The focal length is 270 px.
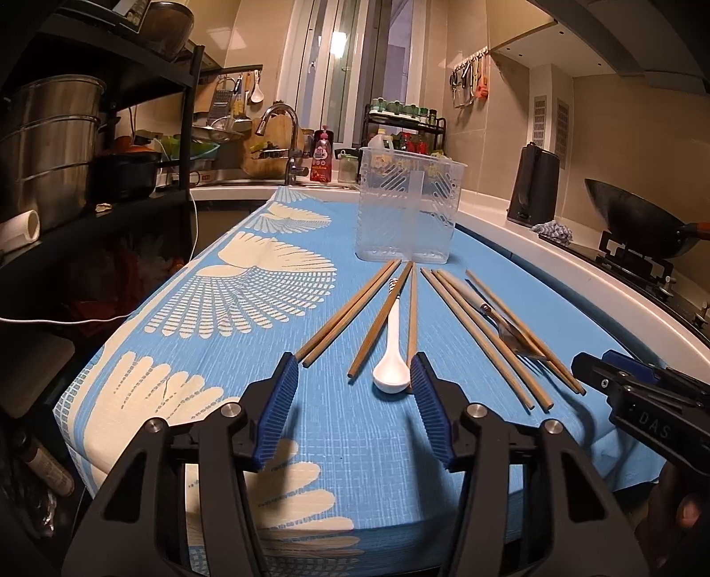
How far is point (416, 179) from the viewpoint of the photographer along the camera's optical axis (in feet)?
1.132

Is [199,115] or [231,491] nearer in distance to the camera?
[231,491]

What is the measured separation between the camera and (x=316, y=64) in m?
1.135

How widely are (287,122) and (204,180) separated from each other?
47.7 centimetres

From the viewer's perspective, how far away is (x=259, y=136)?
0.972 metres

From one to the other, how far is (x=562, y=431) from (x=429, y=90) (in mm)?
1618

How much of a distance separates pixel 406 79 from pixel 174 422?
1.714 metres

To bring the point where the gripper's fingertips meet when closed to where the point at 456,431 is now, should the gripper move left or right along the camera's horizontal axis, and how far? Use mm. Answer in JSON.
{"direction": "right", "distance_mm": 31}

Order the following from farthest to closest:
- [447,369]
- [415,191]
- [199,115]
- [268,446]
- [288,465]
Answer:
[199,115]
[415,191]
[447,369]
[288,465]
[268,446]

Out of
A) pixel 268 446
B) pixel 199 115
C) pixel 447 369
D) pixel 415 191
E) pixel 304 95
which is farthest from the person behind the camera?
pixel 304 95

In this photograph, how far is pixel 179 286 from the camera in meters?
0.224

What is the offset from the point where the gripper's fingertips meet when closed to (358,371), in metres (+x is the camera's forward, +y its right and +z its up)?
(0.040, 0.002, -0.018)

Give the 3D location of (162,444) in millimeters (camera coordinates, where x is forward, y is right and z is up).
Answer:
(55, -57, -45)

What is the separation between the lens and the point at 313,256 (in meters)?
0.365

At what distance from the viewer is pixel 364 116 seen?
1176 millimetres

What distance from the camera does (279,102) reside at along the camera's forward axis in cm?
115.9

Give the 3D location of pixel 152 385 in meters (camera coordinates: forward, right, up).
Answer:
(0.121, -0.121, -0.057)

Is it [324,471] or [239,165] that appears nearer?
[324,471]

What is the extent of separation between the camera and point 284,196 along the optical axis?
2.345 feet

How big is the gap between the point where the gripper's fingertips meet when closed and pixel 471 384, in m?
0.087

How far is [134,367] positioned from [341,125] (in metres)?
1.517

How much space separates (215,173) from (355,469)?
1.450 meters

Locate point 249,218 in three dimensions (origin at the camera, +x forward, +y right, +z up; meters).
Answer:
(0.488, -0.205, 0.136)

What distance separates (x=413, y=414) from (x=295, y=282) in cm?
19.3

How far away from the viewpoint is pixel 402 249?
383mm

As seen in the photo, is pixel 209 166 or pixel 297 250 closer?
pixel 297 250

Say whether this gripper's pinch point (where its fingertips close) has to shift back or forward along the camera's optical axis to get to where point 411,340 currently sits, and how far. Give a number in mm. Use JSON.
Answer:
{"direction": "forward", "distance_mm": 70}
